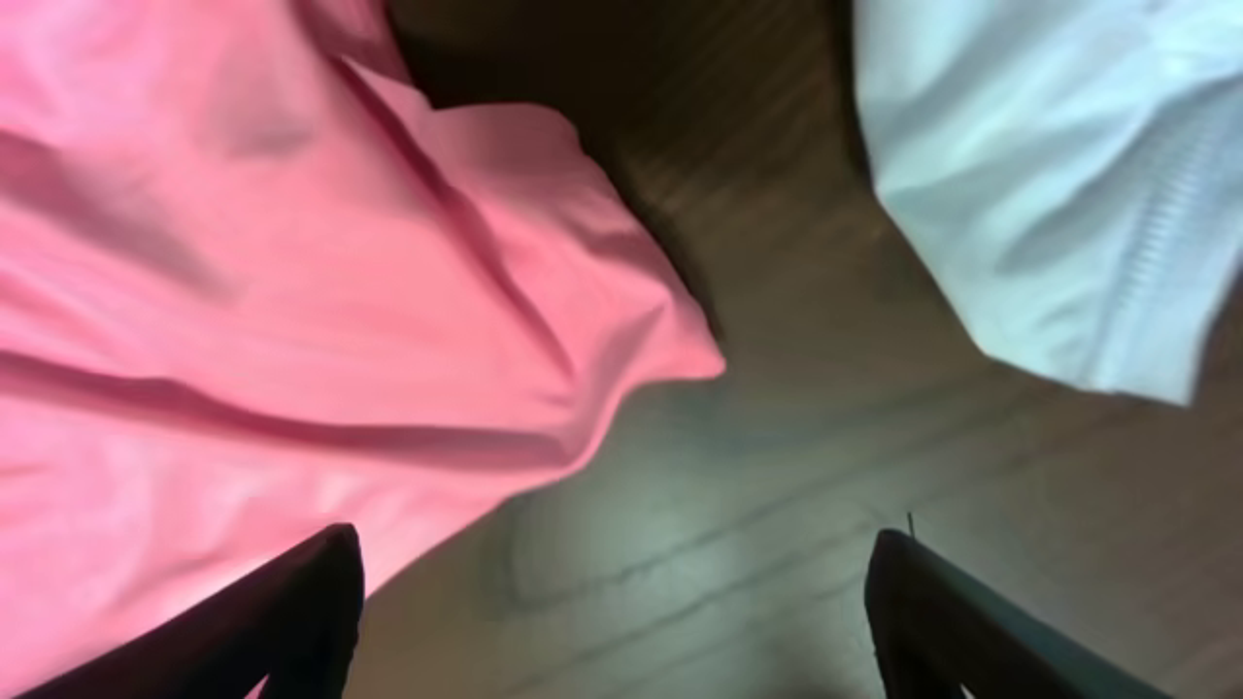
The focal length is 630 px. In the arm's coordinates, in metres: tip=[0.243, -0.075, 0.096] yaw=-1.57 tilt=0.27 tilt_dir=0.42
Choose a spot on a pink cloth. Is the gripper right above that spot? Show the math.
Pink cloth: pixel (346, 303)
Spot straight below the gripper: (656, 394)
Offset right in the picture ≈ -0.101 m
Offset up in the picture ≈ 0.028 m
Picture right, in the arm's axes = (cos(yaw), sin(yaw)) = (cos(-1.57), sin(-1.57)) = (0.001, -1.000)
Picture up, in the arm's axes = (-sin(yaw), cos(yaw)) = (1.000, 0.001)
Move = offset right × picture right + offset up × picture up = -0.101 × (0.001, -1.000) + 0.028 × (1.000, 0.001) = (0.028, 0.101) m
New position = tip + move = (0.243, -0.075) + (0.028, 0.101) = (0.271, 0.026) m
Distance to move = √(0.028² + 0.101²) = 0.105 m
Lined up (within 0.02 m)? 0.105 ≥ 0.02, so no
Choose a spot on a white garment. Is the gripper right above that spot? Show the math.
White garment: pixel (1051, 107)
Spot straight below the gripper: (656, 394)
Offset right in the picture ≈ 0.094 m
Offset up in the picture ≈ 0.081 m
Picture right, in the arm's axes = (cos(yaw), sin(yaw)) = (cos(-1.57), sin(-1.57)) = (0.001, -1.000)
Picture up, in the arm's axes = (-sin(yaw), cos(yaw)) = (1.000, 0.001)
Move = offset right × picture right + offset up × picture up = 0.094 × (0.001, -1.000) + 0.081 × (1.000, 0.001) = (0.081, -0.094) m
New position = tip + move = (0.243, -0.075) + (0.081, -0.094) = (0.324, -0.169) m
Distance to move = √(0.081² + (-0.094)²) = 0.124 m
Lined up (within 0.02 m)? 0.124 ≥ 0.02, so no
